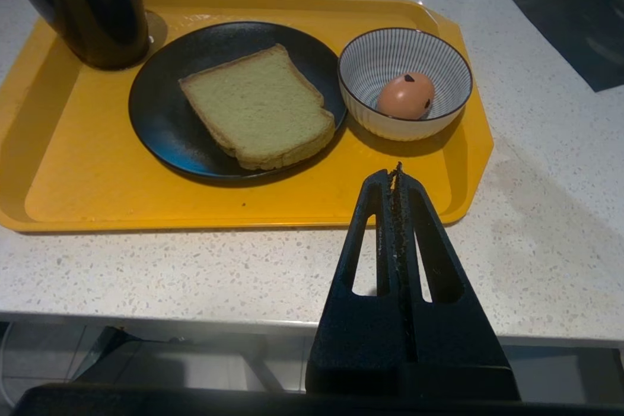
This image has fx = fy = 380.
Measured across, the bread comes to 10.2 centimetres.
